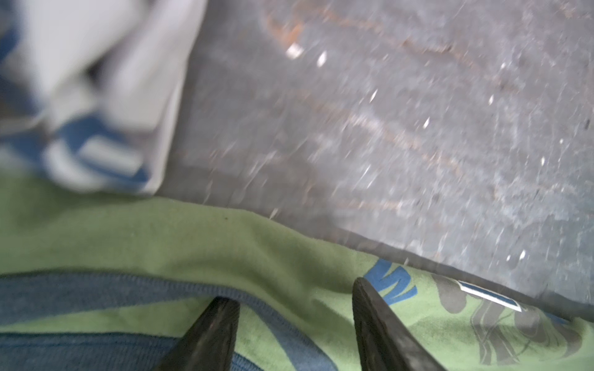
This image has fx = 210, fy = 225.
As the crow flies, the dark marble table at 385,128 to the spot at pixel 425,26 is 6.3 centimetres.
The estimated depth of the dark marble table at 385,128 from the camera is 11.6 centimetres.
Looking at the spot at pixel 444,324 and the spot at pixel 502,274, the camera sits closer to the spot at pixel 444,324.
